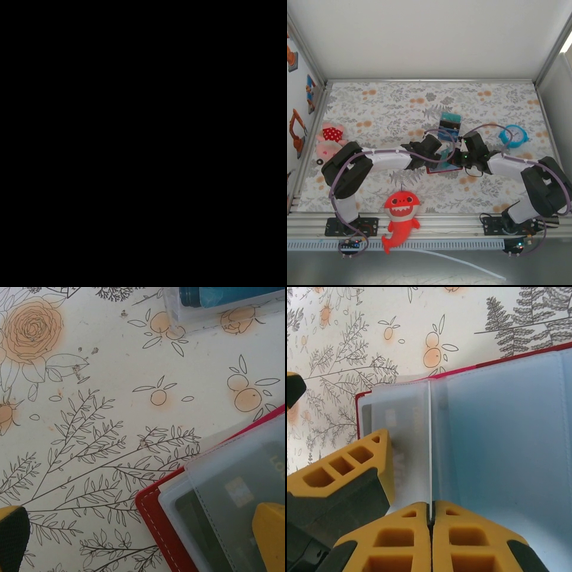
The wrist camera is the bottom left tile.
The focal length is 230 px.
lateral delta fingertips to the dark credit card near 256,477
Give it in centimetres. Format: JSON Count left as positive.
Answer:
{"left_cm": -4.9}
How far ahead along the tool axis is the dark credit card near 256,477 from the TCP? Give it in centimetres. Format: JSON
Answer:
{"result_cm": 1.1}
